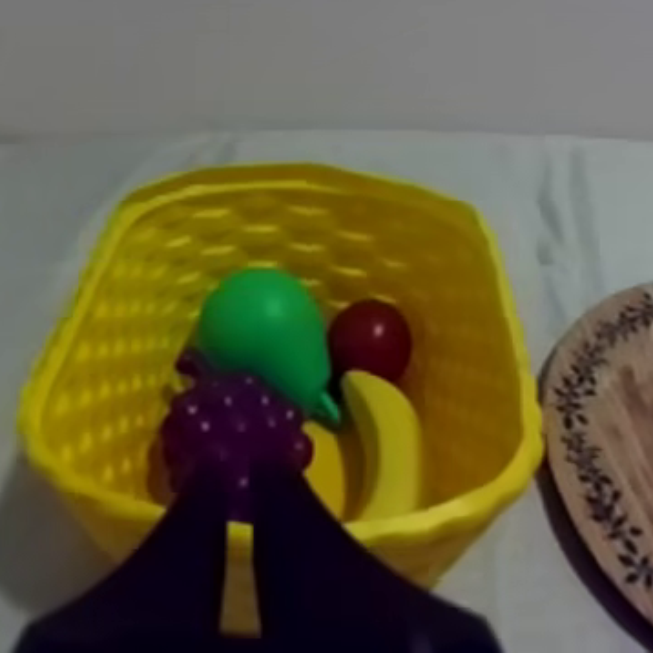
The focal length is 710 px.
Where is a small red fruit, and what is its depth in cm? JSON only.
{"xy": [371, 338], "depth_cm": 37.6}
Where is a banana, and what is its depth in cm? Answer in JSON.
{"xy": [387, 445], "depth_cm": 32.6}
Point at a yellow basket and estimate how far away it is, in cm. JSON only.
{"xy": [104, 332], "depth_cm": 33.9}
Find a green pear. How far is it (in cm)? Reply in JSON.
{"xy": [265, 329], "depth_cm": 36.5}
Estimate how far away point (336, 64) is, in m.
0.658
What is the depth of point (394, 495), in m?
0.304
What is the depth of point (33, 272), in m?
0.534
